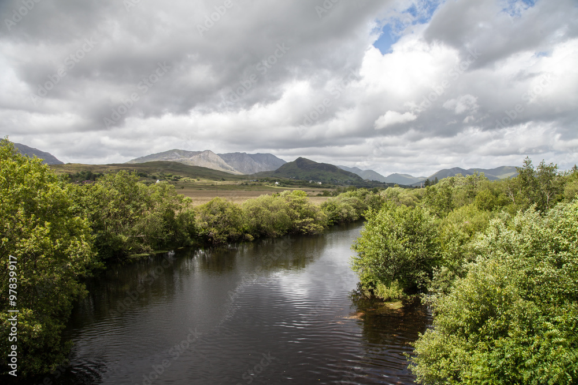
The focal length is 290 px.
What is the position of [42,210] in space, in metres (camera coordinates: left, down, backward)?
(19.98, 1.50, -23.22)

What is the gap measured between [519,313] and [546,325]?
1536 mm

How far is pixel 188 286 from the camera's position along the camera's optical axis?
134 ft

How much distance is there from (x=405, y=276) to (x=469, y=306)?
1996 centimetres

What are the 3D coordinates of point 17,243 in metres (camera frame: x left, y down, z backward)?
(18.58, 3.48, -19.58)

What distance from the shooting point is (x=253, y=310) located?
109 ft

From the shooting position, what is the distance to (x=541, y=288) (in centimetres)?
1429

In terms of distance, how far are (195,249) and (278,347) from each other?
46940 millimetres

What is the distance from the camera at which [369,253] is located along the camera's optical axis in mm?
34375

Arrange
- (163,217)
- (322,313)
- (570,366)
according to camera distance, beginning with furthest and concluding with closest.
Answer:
(163,217) > (322,313) > (570,366)

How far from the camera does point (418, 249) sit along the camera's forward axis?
106 ft

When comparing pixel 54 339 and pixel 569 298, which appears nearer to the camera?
pixel 569 298

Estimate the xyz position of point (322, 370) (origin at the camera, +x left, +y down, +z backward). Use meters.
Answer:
(-2.56, 13.55, -21.73)

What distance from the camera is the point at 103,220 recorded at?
165ft

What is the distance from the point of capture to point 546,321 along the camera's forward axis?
13.0 meters

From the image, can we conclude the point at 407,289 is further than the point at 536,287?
Yes

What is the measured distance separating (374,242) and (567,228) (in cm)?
2009

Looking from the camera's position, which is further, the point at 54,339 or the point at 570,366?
the point at 54,339

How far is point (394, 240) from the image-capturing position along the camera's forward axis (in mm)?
32781

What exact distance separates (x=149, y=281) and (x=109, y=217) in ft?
54.1

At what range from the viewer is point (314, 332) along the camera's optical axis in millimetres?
27594

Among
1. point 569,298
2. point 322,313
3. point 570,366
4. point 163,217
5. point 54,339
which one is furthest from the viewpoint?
point 163,217

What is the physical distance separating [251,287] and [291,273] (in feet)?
28.2
